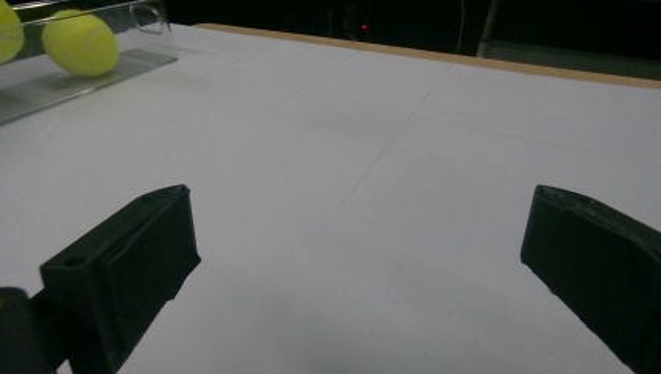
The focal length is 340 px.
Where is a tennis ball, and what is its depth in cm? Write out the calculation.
Position in the image: (81, 45)
Edges: (59, 65), (102, 22)
Apparent span = √((102 - 59)² + (65 - 22)²) = 61 px
Actual span ≈ 5.9 cm
Depth = focal length × actual span / apparent span = 340 × 5.9 / 61 = 32.9 cm
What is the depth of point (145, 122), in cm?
29.5
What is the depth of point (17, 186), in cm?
22.6
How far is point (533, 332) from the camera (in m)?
0.14
